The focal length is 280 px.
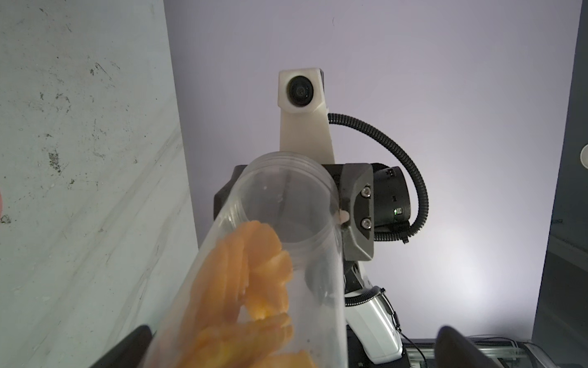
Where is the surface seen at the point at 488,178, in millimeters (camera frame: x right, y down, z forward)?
(510, -14, 717)

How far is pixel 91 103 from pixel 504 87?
85.3 centimetres

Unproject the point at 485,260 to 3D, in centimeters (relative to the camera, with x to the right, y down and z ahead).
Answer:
(53.7, 20.2, 76.7)

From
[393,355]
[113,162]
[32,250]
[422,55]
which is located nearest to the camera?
[32,250]

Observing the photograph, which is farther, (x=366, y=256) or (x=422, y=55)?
(x=422, y=55)

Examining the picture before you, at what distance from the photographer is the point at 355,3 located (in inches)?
25.80

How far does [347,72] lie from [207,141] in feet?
1.313

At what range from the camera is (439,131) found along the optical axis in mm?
702

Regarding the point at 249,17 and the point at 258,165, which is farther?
the point at 249,17

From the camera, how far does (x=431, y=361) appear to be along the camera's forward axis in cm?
79.4

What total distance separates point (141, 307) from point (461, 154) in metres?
0.785

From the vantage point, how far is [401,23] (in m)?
0.657

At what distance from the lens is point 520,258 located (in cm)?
75.7

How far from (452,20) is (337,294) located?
0.758 metres

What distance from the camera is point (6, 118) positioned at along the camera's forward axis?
0.294 metres

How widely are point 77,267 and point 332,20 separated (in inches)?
26.45

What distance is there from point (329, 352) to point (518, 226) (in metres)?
0.886

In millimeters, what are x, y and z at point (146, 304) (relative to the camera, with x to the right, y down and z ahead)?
(-268, 205, 511)

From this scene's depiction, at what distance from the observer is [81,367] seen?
1.215ft

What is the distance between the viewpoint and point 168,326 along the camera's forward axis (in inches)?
3.38

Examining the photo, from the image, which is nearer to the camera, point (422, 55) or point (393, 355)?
point (393, 355)

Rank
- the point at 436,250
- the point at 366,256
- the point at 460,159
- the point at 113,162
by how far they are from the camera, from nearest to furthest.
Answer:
the point at 366,256, the point at 113,162, the point at 460,159, the point at 436,250

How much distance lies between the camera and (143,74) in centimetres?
53.8
